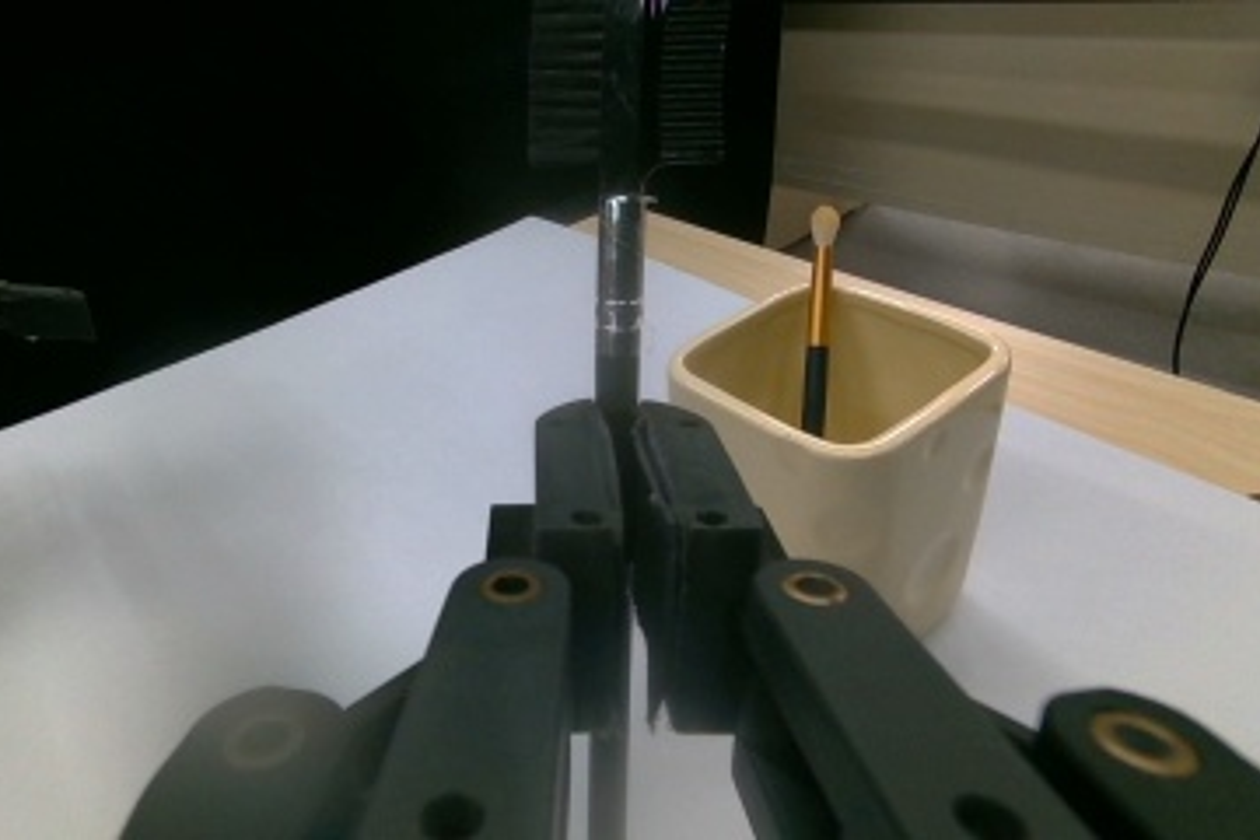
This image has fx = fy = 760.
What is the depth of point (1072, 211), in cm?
128.0
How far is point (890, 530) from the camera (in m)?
0.216
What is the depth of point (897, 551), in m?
0.223
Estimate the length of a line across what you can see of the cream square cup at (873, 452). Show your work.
Real size ≈ 10.8 cm
Edge pixels: (669, 374), (986, 495)
Apparent size = √((986 - 669)² + (495 - 374)²) = 339 px
